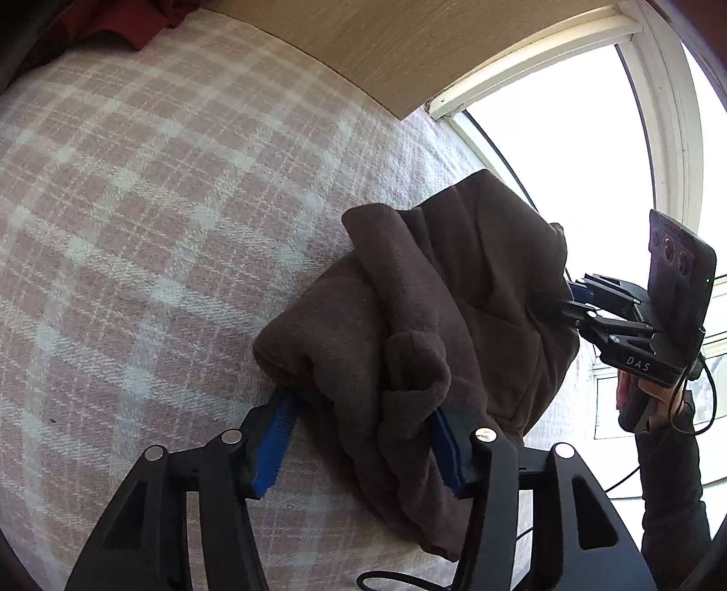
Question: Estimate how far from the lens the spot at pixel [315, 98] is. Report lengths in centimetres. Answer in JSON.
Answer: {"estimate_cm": 17.6}

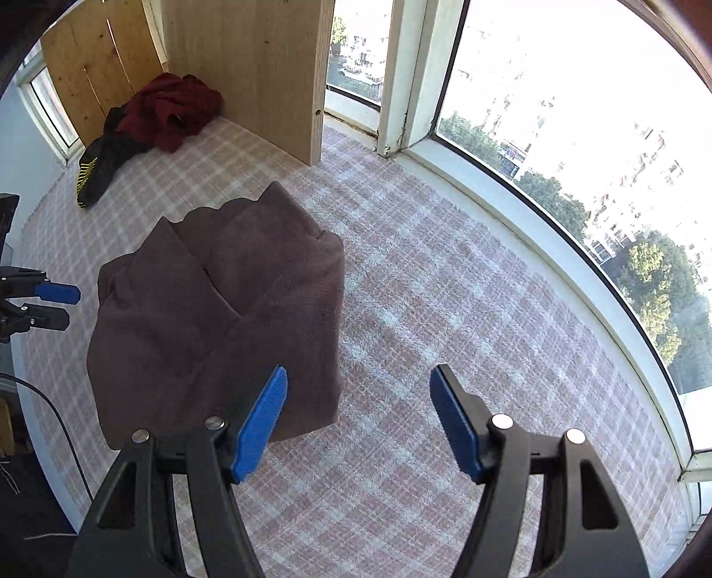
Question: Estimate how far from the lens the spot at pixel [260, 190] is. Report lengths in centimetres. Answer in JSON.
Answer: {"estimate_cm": 31.1}

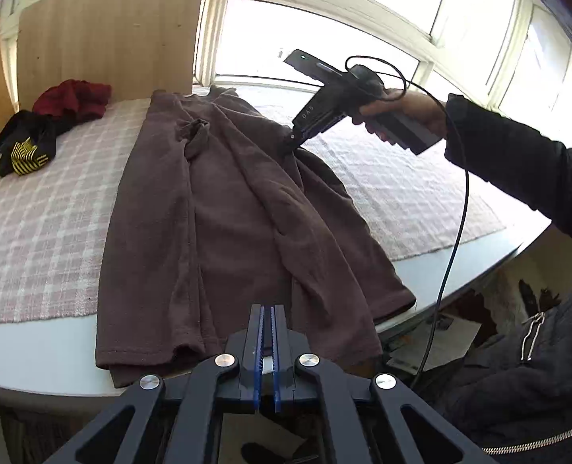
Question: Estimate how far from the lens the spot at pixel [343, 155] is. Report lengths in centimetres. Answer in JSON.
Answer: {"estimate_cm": 51.1}

